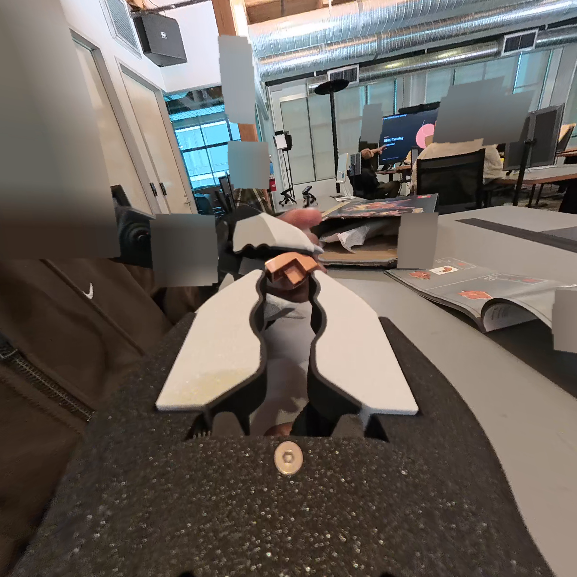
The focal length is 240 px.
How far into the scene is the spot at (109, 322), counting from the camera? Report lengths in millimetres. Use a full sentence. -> The depth of the spot at (109, 322) is 226 millimeters.
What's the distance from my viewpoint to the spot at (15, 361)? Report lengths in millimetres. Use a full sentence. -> Along the camera's viewing axis, the spot at (15, 361) is 154 millimeters out.
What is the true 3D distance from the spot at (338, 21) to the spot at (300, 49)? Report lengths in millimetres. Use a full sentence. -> The segment joining the spot at (338, 21) and the spot at (300, 49) has a length of 889 millimeters.
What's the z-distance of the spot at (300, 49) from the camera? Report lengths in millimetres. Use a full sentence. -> The depth of the spot at (300, 49) is 4111 millimeters.
